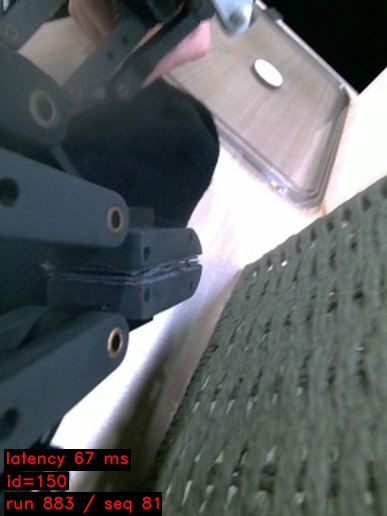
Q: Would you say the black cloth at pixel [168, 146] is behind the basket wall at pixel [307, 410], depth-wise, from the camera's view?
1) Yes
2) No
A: 1
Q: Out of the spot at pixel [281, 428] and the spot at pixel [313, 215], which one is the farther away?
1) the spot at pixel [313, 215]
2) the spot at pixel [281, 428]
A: 1
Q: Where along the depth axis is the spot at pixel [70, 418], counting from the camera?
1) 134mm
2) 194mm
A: 1
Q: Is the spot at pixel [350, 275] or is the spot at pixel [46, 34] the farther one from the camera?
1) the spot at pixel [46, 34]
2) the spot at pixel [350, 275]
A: 1
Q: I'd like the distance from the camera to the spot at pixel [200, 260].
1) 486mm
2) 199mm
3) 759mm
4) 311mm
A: 2
